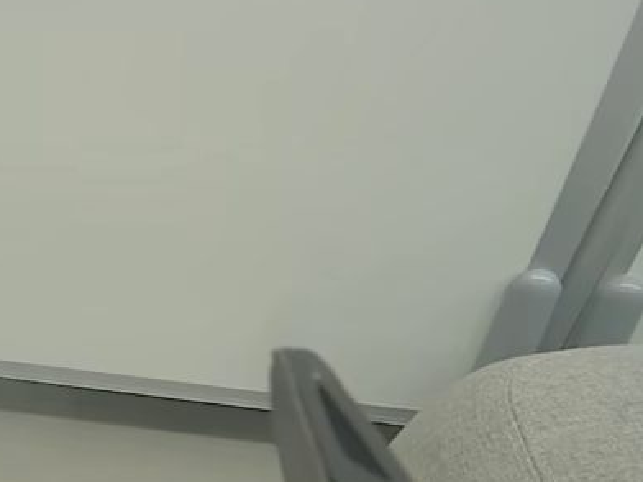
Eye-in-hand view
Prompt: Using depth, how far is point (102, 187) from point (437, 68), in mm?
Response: 249 millimeters.

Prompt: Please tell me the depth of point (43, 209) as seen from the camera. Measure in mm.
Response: 607 millimeters.

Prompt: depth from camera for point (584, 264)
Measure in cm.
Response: 69.7 centimeters.

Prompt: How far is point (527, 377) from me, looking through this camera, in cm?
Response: 40.7 centimeters.

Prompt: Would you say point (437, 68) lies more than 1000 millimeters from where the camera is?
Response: No.

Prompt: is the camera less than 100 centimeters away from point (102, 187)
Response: Yes.

